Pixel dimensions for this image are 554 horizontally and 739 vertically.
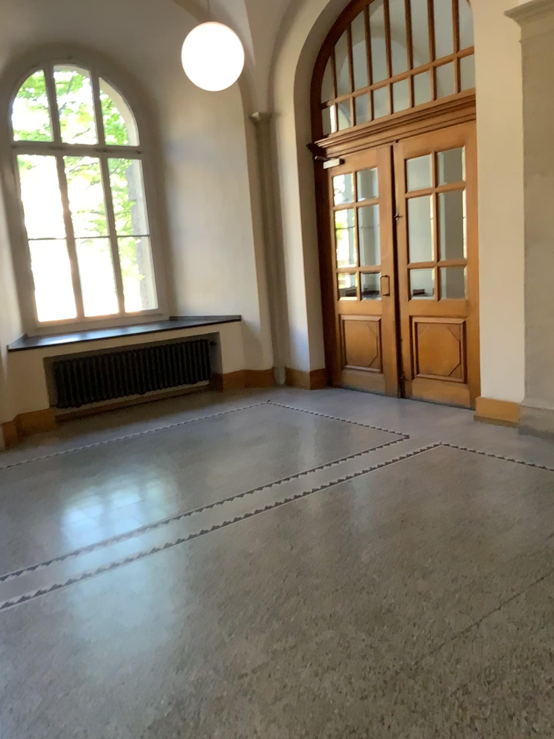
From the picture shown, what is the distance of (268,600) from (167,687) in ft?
2.21

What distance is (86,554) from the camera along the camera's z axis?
137 inches

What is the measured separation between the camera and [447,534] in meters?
3.40

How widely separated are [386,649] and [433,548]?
2.94 ft

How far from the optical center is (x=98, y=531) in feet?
12.4

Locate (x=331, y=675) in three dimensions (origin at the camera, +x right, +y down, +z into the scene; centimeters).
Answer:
(21, 119, 233)

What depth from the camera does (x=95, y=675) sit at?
243 cm

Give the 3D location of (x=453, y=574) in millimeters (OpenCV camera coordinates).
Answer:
(860, 1033, 2977)

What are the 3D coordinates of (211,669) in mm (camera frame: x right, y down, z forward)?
(-256, 1213, 2416)

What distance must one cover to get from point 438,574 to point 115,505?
7.27 feet

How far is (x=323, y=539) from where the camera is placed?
11.4ft

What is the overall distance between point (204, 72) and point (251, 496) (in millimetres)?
3228

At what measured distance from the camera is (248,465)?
482 centimetres

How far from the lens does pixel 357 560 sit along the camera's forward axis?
319 cm

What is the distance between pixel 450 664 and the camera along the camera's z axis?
7.69ft

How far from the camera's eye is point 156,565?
329 cm
